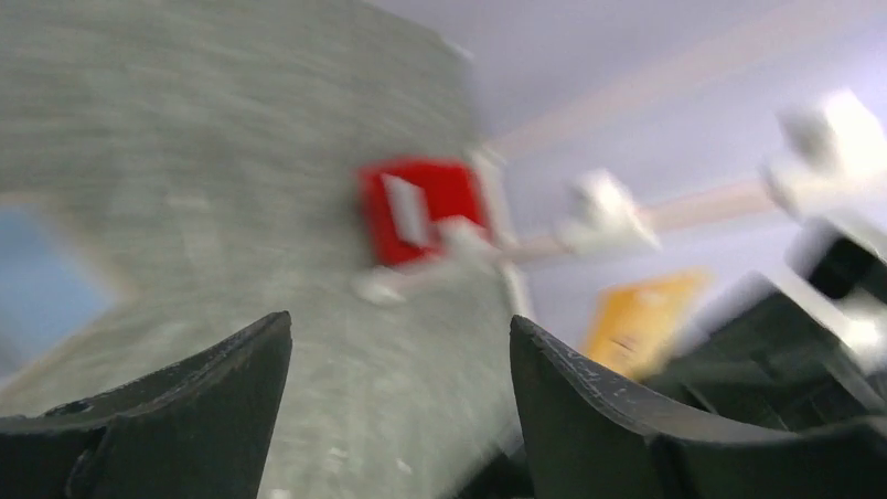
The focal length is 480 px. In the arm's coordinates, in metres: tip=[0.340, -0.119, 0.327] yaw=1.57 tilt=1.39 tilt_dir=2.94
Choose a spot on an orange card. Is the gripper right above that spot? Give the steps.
Orange card: at (644, 308)
Where the gripper would land: (79, 404)
Error right in the picture: about 0.116 m
Error up in the picture: about 0.027 m
Picture right, in the arm's axes = (cos(yaw), sin(yaw)) = (cos(1.57), sin(1.57)) = (0.001, 1.000)
Picture up, in the arm's axes = (-sin(yaw), cos(yaw)) = (-1.000, 0.001)
Move = error right * picture right + error up * picture up = 0.116 * (0.001, 1.000) + 0.027 * (-1.000, 0.001) = (-0.027, 0.116) m
New position = tip + move = (0.340, -0.119) + (-0.027, 0.116) = (0.313, -0.003) m
Distance to move = sqrt((-0.027)^2 + 0.116^2) = 0.119 m
Lined up (within 0.02 m)? 0.119 >= 0.02, so no
